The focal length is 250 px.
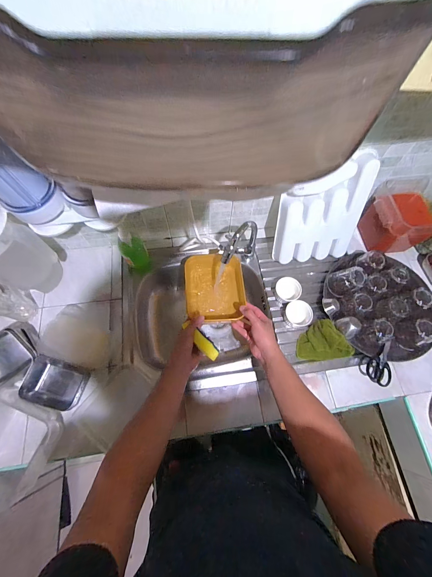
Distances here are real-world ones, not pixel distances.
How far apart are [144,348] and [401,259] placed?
0.910 metres

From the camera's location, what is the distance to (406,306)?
27.85 inches

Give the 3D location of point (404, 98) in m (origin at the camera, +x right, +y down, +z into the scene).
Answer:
(0.399, -0.402, 0.525)

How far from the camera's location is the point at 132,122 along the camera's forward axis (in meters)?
0.115

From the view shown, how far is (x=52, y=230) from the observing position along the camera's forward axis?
0.568 meters

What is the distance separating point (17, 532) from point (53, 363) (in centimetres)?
71.5

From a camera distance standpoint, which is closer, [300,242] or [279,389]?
[279,389]

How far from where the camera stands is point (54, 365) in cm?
64.5

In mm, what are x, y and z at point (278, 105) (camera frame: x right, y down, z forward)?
(29, -84, 114)

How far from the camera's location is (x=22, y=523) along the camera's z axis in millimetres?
862

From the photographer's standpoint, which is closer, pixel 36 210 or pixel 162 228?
pixel 36 210

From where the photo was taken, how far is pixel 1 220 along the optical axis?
551mm

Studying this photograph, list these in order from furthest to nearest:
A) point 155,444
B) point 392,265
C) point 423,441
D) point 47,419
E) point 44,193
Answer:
point 392,265 > point 423,441 > point 47,419 > point 44,193 > point 155,444

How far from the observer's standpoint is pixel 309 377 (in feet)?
2.287

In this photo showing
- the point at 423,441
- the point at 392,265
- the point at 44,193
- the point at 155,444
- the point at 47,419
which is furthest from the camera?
the point at 392,265

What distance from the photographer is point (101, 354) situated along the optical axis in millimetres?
702

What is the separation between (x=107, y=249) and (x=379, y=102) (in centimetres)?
83.2

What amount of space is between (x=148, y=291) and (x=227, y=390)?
1.356 feet

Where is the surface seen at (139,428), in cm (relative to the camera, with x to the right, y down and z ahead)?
(-13.7, 25.0, 44.3)

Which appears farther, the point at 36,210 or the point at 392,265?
the point at 392,265

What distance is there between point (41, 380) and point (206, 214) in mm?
632

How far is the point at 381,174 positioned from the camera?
0.717m

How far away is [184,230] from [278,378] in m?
0.532
